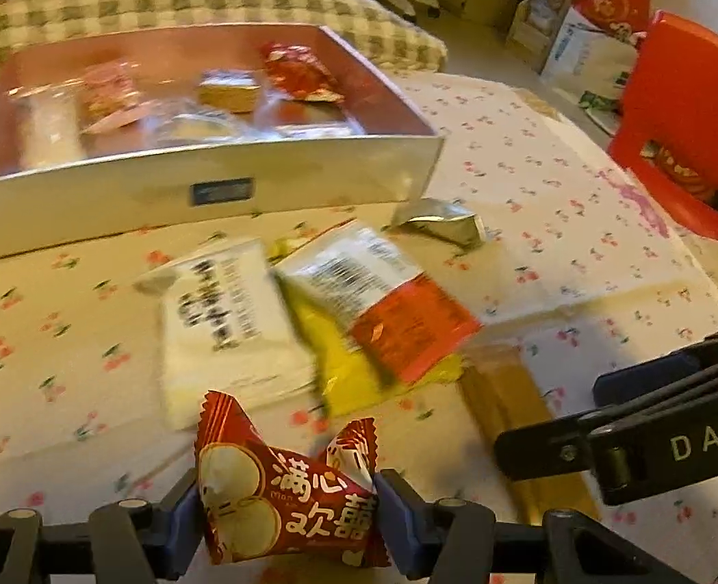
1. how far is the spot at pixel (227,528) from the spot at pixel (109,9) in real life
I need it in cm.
As the crow flies, the spot at pixel (109,9) to the spot at pixel (227,528) is 35.9 centimetres.
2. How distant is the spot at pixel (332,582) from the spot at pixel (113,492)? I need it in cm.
The distance separating the spot at pixel (113,492) and the spot at pixel (332,582) is roughly 7.4 centimetres.
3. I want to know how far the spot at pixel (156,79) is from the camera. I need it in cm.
Measured from the camera, the spot at pixel (156,79) is 31.8 centimetres away.
